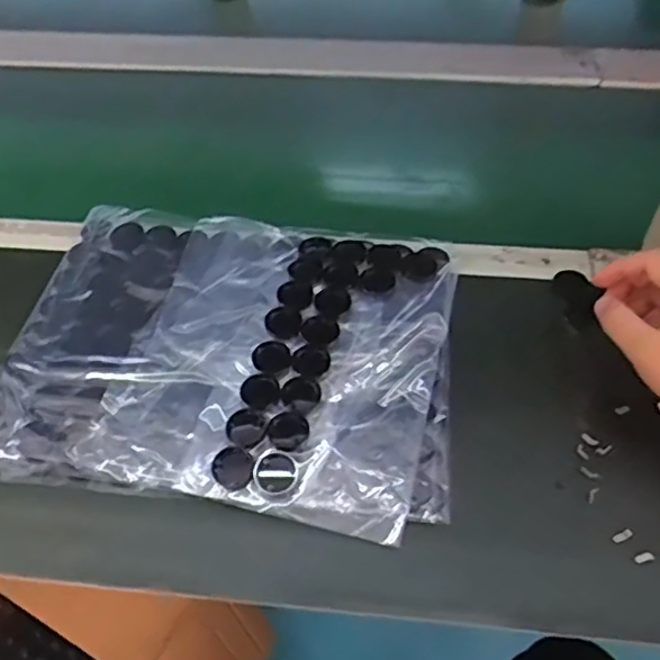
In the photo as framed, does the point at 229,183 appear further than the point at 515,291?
Yes

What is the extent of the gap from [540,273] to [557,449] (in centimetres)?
17.3

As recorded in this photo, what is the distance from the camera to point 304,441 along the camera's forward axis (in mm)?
494

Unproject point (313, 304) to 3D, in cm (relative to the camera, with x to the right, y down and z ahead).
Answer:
(-1.4, -2.1, 56.2)

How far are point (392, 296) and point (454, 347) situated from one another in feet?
0.219

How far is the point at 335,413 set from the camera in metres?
0.507

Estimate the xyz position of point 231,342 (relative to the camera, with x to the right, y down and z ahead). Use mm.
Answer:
(-80, 10, 550)

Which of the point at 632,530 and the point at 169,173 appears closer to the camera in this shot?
the point at 632,530

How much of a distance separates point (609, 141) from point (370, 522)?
558 mm

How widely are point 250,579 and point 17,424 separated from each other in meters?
0.216

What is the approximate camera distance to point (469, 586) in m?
0.450

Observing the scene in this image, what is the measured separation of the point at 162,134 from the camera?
100.7 centimetres

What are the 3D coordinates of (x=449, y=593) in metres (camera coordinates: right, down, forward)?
(0.078, 0.173, 0.447)

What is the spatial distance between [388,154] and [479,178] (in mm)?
148

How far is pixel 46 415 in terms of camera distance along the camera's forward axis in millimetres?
515

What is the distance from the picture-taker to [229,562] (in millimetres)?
450

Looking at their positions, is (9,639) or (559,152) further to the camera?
(9,639)

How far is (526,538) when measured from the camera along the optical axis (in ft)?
1.550

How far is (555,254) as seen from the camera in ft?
2.021

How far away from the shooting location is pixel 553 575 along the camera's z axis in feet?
1.500

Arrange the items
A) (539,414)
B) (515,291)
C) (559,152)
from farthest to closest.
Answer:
(559,152)
(515,291)
(539,414)

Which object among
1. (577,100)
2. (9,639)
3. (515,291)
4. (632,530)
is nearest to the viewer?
(632,530)

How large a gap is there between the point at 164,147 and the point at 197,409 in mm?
624
